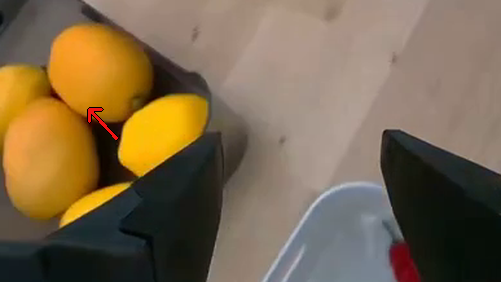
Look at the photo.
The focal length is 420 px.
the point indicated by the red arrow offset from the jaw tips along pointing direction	14.1 centimetres
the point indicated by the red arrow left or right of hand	Left
